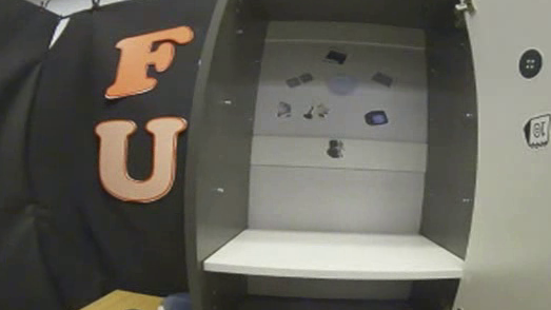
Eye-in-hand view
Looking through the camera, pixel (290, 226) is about 57 cm away.
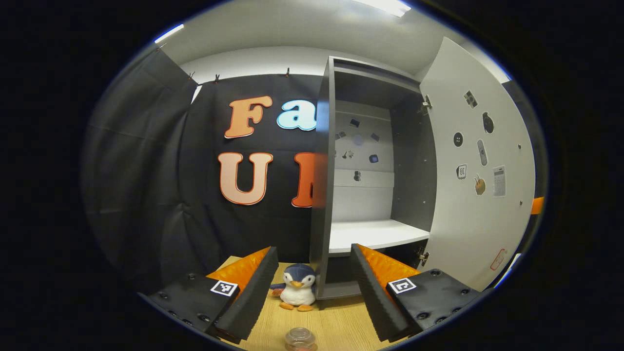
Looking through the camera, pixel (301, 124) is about 82 cm away.
